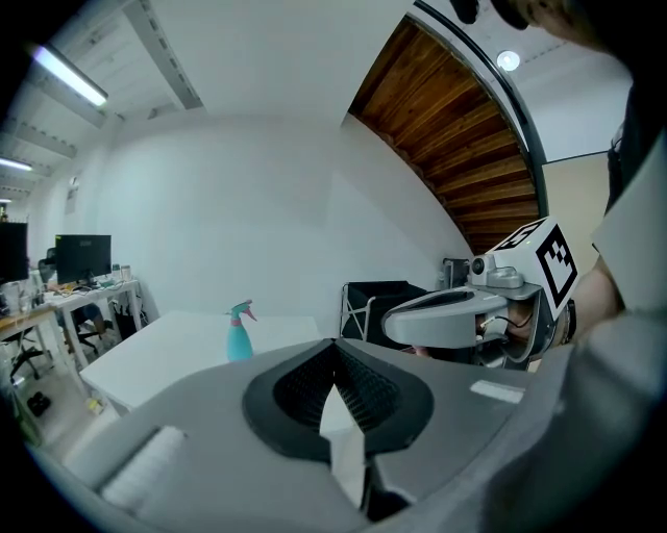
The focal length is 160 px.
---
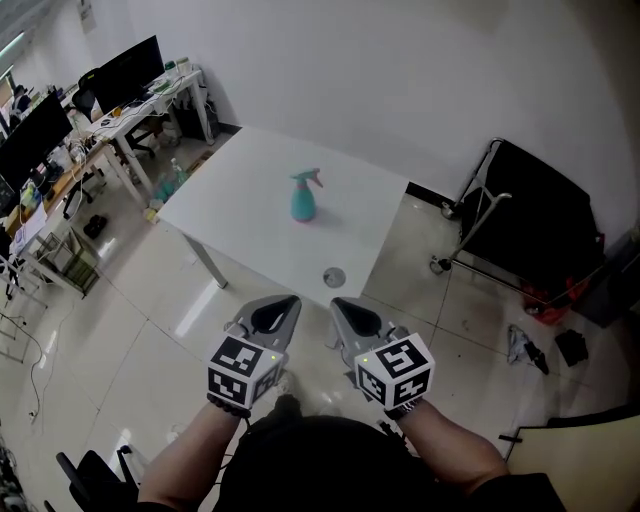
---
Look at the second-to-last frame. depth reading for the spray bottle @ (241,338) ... 0.39 metres.
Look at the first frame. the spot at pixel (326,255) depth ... 1.50 metres.
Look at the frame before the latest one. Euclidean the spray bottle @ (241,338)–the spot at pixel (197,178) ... 1.60 metres.
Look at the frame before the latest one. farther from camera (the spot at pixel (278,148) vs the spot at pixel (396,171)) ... The spot at pixel (396,171).
